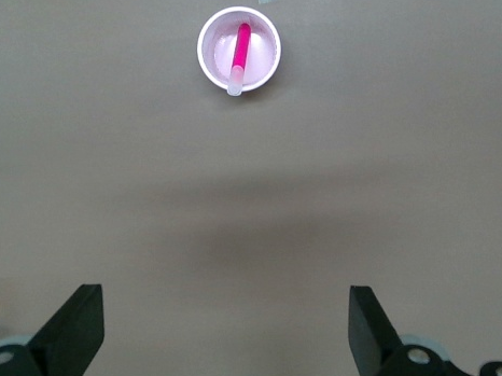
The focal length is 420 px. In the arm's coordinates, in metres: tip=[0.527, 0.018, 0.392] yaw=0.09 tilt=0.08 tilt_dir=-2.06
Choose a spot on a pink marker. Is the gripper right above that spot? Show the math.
Pink marker: pixel (235, 84)
Going straight down, the gripper lands at: (259, 137)
Gap right in the image ≈ -0.022 m
Gap up in the image ≈ 0.073 m
Image right, in the arm's axes = (cos(yaw), sin(yaw)) = (cos(0.09), sin(0.09)) = (0.996, 0.090)
Image up, in the arm's axes = (-sin(yaw), cos(yaw)) = (-0.090, 0.996)
Move = gap right × image right + gap up × image up = -0.022 × (0.996, 0.090) + 0.073 × (-0.090, 0.996) = (-0.028, 0.071) m
Target = tip + move = (0.527, 0.018) + (-0.028, 0.071) = (0.499, 0.089) m
Length of the move = √((-0.028)² + 0.071²) = 0.076 m
Lined up (within 0.02 m)? 0.076 ≥ 0.02, so no
